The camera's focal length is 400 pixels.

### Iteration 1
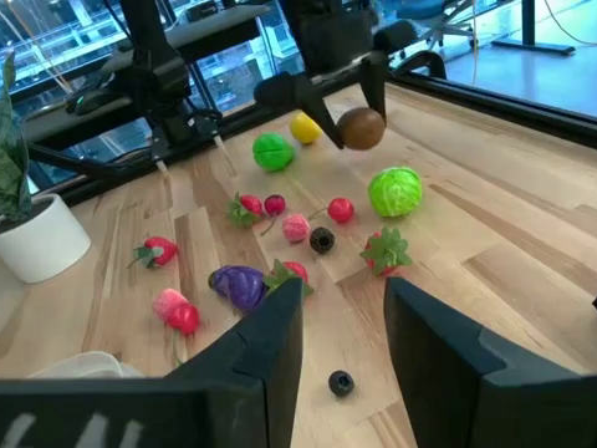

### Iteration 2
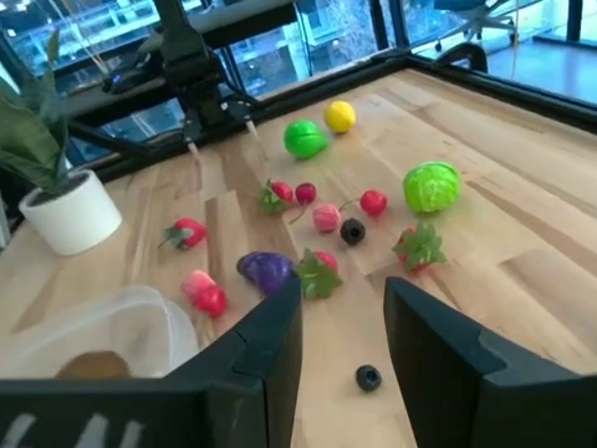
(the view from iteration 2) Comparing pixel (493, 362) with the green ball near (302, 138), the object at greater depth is the green ball near (302, 138).

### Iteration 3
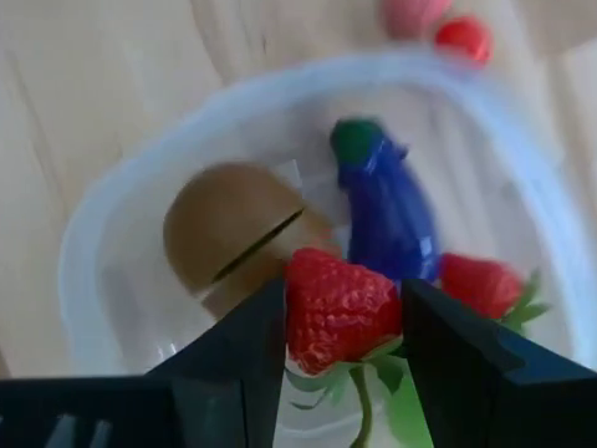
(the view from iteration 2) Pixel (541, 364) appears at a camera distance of 2.4 in.
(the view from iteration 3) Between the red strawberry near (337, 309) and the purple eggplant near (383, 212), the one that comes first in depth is the red strawberry.
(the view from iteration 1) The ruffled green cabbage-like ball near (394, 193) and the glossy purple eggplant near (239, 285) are 6.2 in apart.
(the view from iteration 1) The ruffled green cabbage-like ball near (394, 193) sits 14.1 in from the camera.
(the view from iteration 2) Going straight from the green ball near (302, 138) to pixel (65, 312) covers 13.2 in.
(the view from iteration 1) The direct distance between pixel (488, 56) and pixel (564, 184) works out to 122.3 in.
